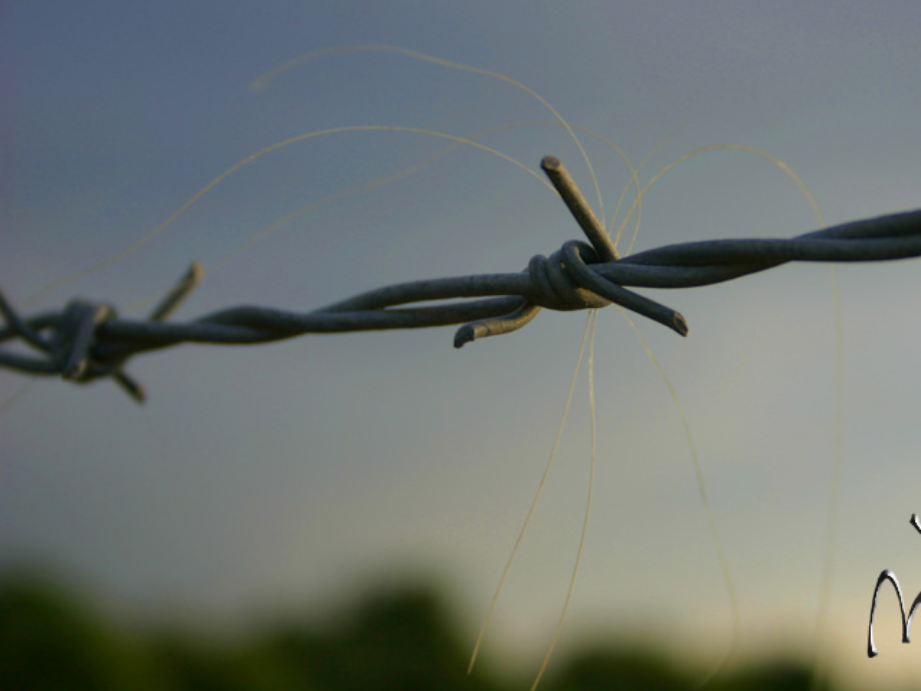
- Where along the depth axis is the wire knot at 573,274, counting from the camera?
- 14.7 centimetres
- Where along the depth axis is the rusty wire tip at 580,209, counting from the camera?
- 14.5 centimetres
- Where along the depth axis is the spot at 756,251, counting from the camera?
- 13.7 centimetres
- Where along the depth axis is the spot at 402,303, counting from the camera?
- 15.6 centimetres
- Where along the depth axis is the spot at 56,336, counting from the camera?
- 17.3 centimetres
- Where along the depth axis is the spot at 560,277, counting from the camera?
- 14.8 centimetres
